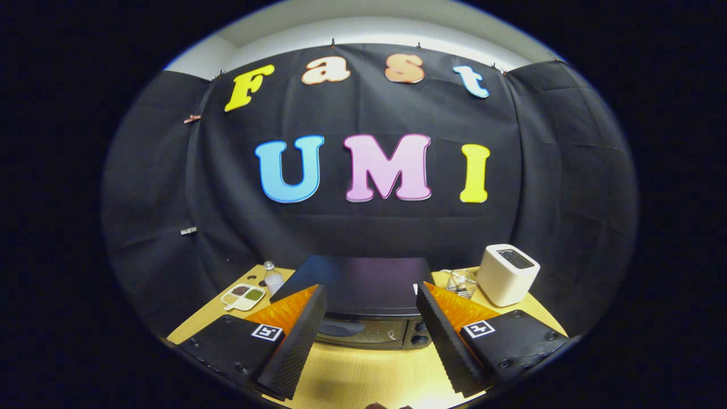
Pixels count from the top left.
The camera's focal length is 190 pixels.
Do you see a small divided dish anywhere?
yes
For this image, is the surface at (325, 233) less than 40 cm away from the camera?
no
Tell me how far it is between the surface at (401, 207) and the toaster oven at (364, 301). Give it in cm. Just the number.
54.1
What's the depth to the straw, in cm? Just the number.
not found
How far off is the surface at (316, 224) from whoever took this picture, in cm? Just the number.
78.9
